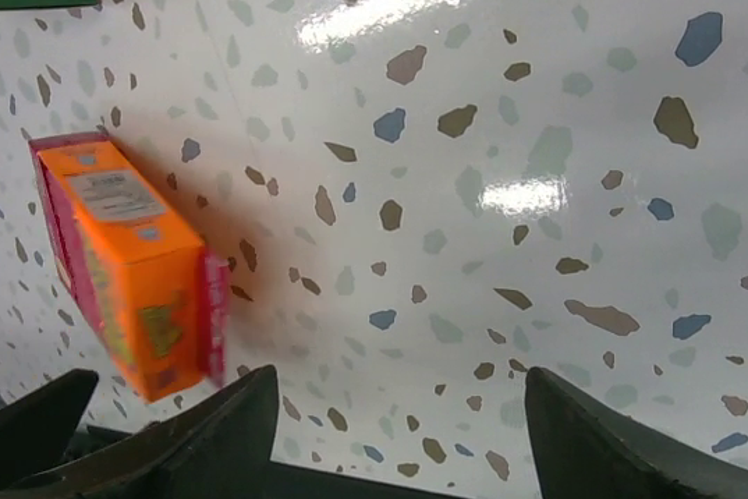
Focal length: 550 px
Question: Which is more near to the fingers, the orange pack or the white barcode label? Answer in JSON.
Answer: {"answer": "orange pack"}

